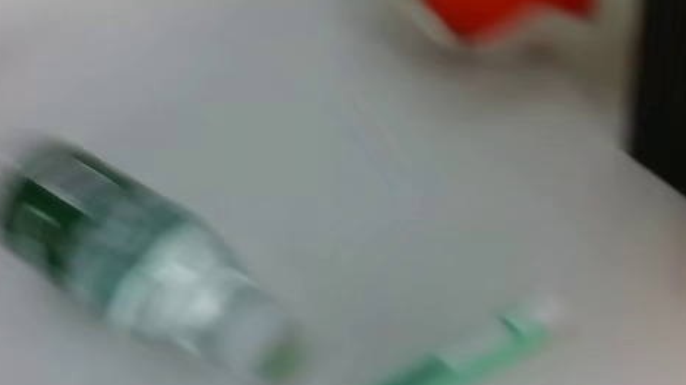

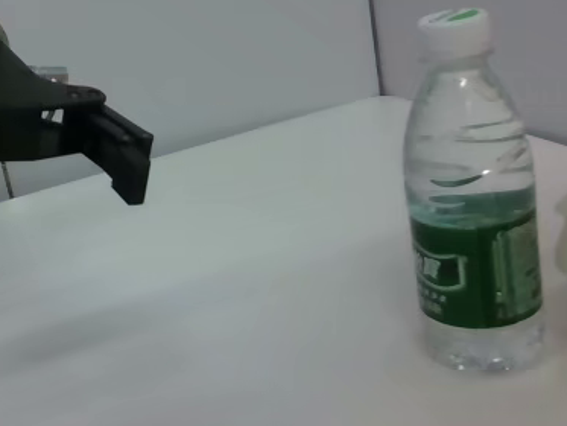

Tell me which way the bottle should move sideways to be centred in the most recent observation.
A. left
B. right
A
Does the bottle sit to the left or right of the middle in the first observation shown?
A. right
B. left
B
